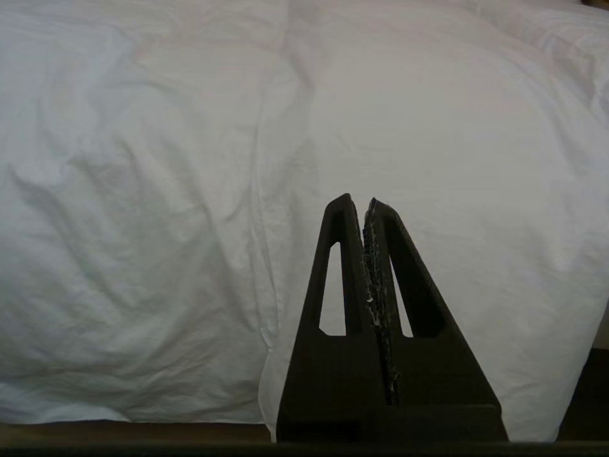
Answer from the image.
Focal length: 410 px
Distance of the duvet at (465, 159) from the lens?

40.0 centimetres

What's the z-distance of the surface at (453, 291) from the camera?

38.0 centimetres

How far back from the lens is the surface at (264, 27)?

74.8 centimetres

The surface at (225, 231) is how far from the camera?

41.2 centimetres

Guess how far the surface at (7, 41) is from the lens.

49.8 centimetres

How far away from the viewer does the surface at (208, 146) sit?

43.0 centimetres

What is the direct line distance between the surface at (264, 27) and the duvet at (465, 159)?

51.3 centimetres

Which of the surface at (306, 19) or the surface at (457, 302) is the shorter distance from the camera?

The surface at (457, 302)

